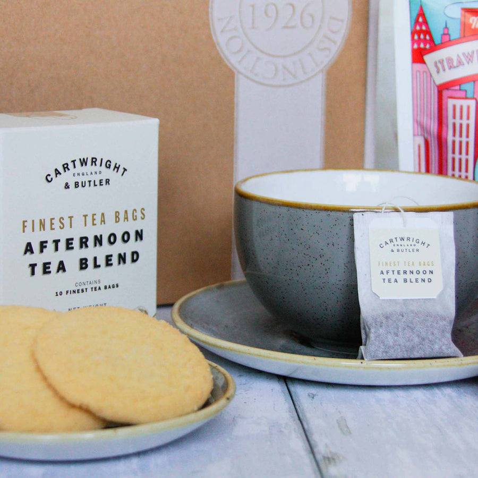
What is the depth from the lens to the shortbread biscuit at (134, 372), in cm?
51.3
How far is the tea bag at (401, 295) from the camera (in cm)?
56.9
